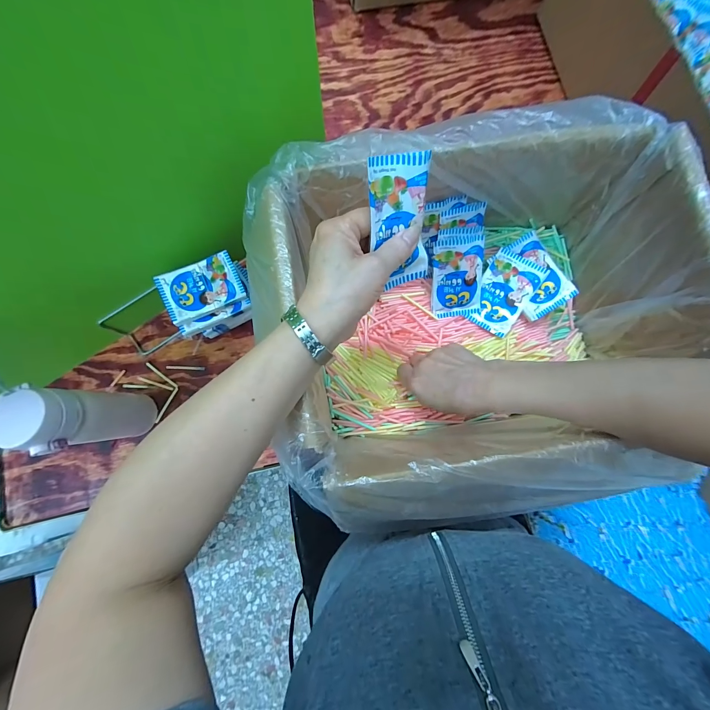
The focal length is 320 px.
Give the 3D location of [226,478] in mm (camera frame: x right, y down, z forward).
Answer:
(-87, 83, 214)

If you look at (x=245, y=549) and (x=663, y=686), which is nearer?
(x=663, y=686)

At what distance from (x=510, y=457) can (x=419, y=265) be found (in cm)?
18.0

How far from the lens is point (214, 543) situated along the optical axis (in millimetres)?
1064

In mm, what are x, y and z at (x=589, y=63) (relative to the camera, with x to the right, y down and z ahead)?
(432, -537, 587)

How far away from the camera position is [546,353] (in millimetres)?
436

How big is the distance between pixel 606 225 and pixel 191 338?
625mm

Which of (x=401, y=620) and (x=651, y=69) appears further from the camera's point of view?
(x=651, y=69)

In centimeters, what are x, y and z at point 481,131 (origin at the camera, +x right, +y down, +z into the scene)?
(12.1, -21.4, 30.4)

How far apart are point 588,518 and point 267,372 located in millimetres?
889

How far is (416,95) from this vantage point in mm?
655

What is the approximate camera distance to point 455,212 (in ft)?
1.30

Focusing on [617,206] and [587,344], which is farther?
[587,344]

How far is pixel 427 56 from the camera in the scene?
2.236ft

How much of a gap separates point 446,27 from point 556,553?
986 millimetres

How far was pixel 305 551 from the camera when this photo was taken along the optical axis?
1.696ft

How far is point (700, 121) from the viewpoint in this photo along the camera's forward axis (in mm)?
423

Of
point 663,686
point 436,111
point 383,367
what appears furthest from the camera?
point 436,111

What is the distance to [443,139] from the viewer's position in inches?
11.94

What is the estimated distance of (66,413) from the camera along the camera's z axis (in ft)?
1.18

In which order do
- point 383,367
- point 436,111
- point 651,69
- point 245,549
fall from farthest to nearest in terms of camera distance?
point 245,549
point 436,111
point 651,69
point 383,367

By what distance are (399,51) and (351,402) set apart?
765 mm

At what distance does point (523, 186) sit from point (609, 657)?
0.42m
